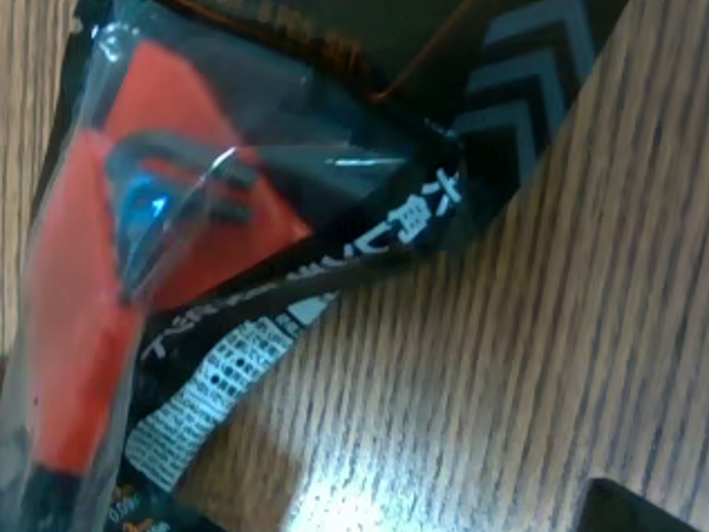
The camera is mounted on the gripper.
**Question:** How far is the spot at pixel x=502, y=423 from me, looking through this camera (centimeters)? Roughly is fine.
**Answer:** 12 cm.

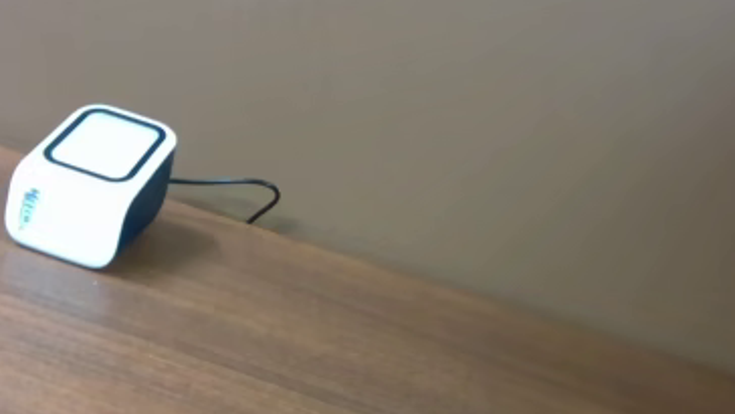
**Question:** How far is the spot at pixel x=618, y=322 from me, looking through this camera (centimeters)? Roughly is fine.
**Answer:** 65 cm.

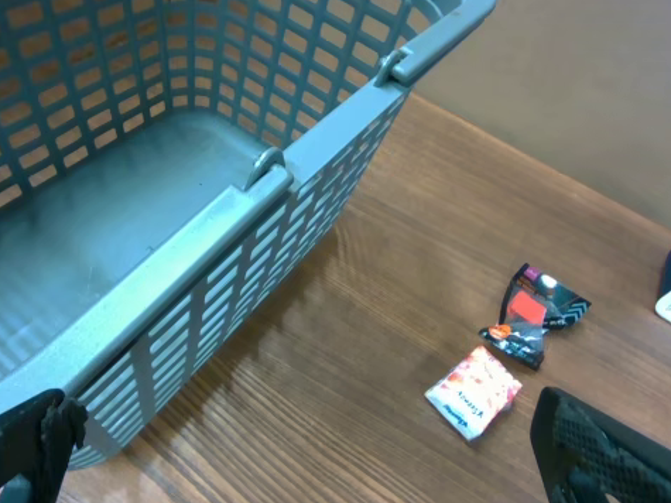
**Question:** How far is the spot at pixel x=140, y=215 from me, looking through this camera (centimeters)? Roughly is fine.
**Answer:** 44 cm.

